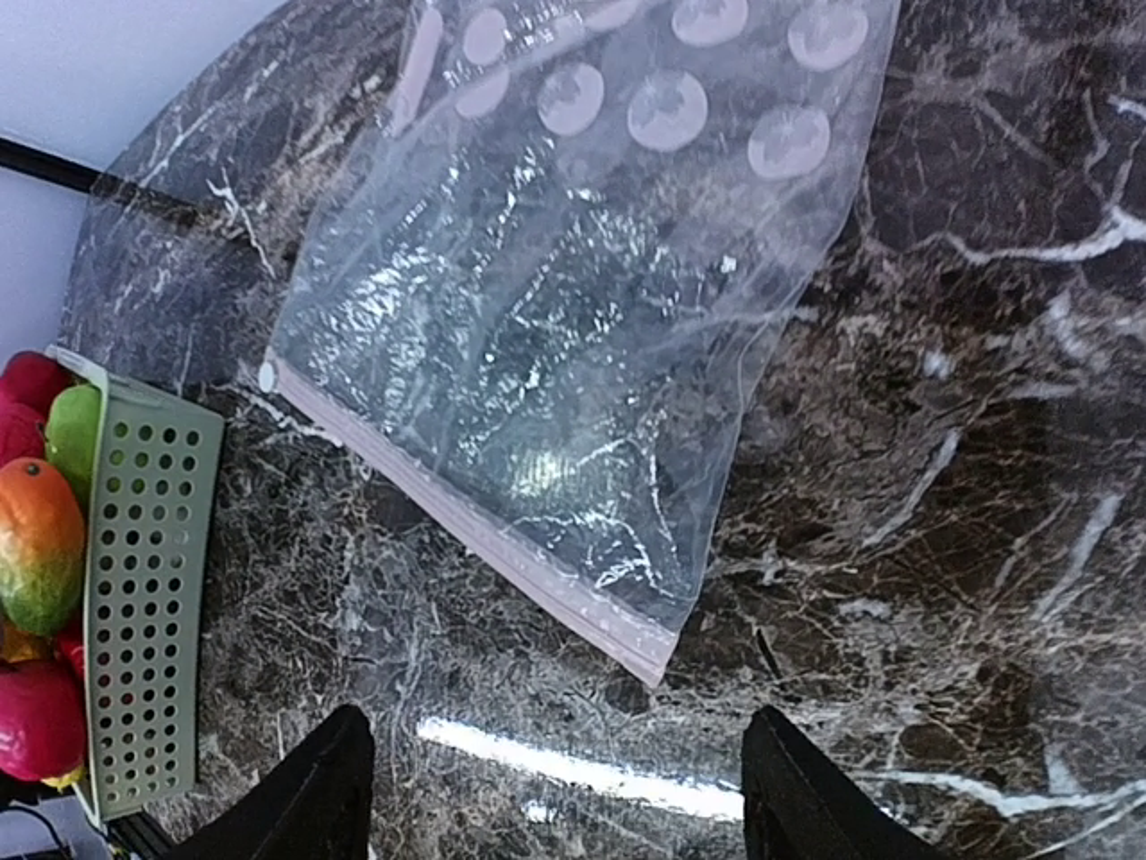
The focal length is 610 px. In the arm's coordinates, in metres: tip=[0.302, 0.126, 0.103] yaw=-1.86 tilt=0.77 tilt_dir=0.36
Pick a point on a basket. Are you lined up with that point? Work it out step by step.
Basket: pixel (156, 448)
Going straight down, the gripper lands at: (718, 638)
Offset right in the image ≈ -0.282 m
Offset up in the image ≈ 0.071 m
Image right, in the arm's axes = (cos(yaw), sin(yaw)) = (cos(-1.86), sin(-1.86)) = (-0.285, -0.958)
Image up, in the arm's axes = (-sin(yaw), cos(yaw)) = (0.958, -0.285)
Move = offset right * image right + offset up * image up = -0.282 * (-0.285, -0.958) + 0.071 * (0.958, -0.285) = (0.148, 0.250) m
Target = tip + move = (0.302, 0.126) + (0.148, 0.250) = (0.450, 0.376) m
Length of the move = sqrt(0.148^2 + 0.250^2) = 0.291 m
Lined up (within 0.02 m)? 0.291 >= 0.02, so no
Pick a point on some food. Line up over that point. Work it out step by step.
Food: pixel (42, 520)
Going straight down, the gripper lands at: (718, 638)
Offset right in the image ≈ -0.266 m
Offset up in the image ≈ 0.029 m
Image right, in the arm's axes = (cos(yaw), sin(yaw)) = (cos(-1.86), sin(-1.86)) = (-0.285, -0.958)
Image up, in the arm's axes = (-sin(yaw), cos(yaw)) = (0.958, -0.285)
Move = offset right * image right + offset up * image up = -0.266 * (-0.285, -0.958) + 0.029 * (0.958, -0.285) = (0.104, 0.247) m
Target = tip + move = (0.302, 0.126) + (0.104, 0.247) = (0.406, 0.373) m
Length of the move = sqrt(0.104^2 + 0.247^2) = 0.268 m
Lined up before moving (within 0.02 m)? 0.268 >= 0.02, so no
